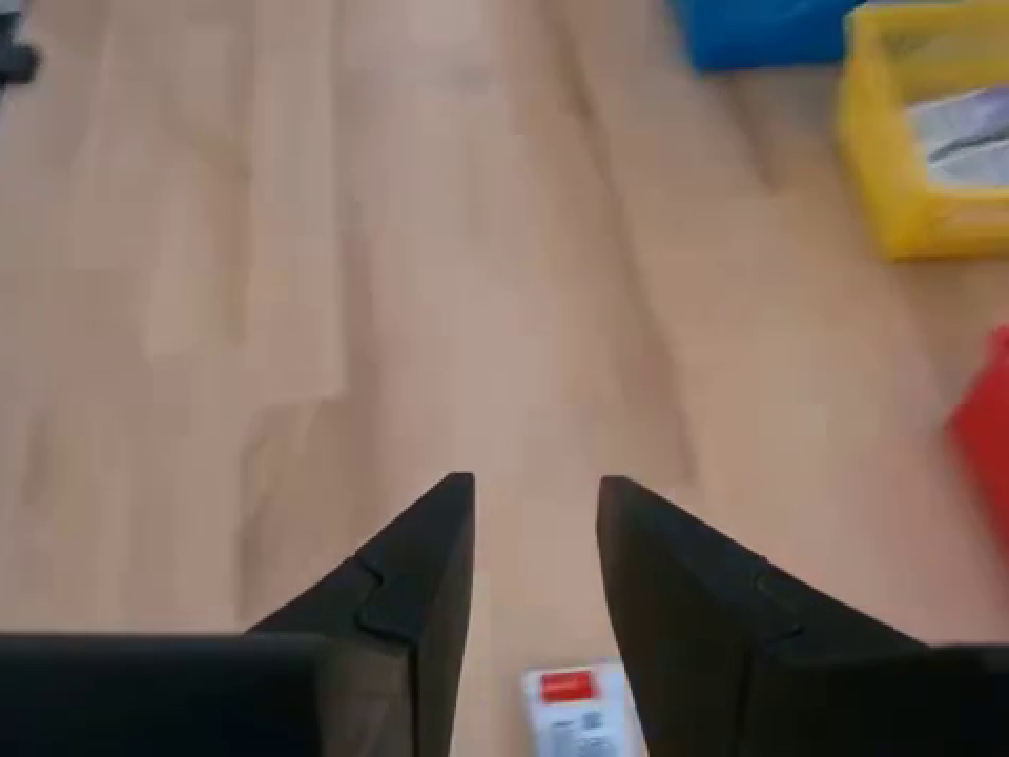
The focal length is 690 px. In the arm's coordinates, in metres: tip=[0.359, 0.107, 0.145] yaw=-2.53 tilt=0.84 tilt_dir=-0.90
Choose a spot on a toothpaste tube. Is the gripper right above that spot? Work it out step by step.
Toothpaste tube: at (986, 114)
Where the gripper would land: (542, 634)
Gap right in the picture ≈ 0.220 m
Gap up in the picture ≈ 0.229 m
Picture right, in the arm's axes = (cos(yaw), sin(yaw)) = (cos(-2.53), sin(-2.53)) = (-0.819, -0.574)
Picture up, in the arm's axes = (-sin(yaw), cos(yaw)) = (0.574, -0.819)
Move = gap right * picture right + gap up * picture up = 0.220 * (-0.819, -0.574) + 0.229 * (0.574, -0.819) = (-0.049, -0.314) m
Target = tip + move = (0.359, 0.107) + (-0.049, -0.314) = (0.310, -0.207) m
Length of the move = sqrt((-0.049)^2 + (-0.314)^2) = 0.318 m
Lined up (within 0.02 m)? 0.318 >= 0.02, so no
